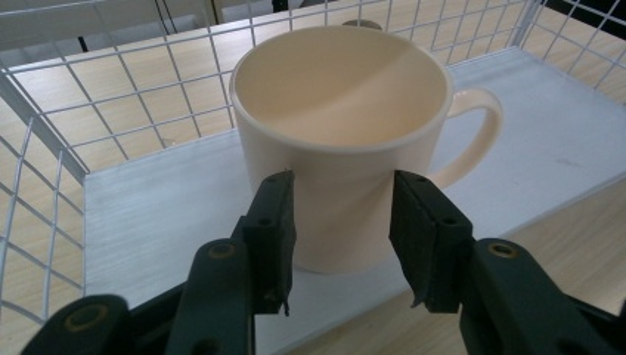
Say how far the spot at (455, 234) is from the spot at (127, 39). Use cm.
176
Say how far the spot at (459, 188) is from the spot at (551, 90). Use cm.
15
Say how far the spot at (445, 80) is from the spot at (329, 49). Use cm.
7
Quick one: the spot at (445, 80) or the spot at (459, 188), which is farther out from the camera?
spot at (459, 188)
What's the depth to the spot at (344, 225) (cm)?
12
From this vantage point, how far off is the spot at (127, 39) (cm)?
145
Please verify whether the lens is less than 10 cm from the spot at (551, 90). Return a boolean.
false
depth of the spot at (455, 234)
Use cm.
7
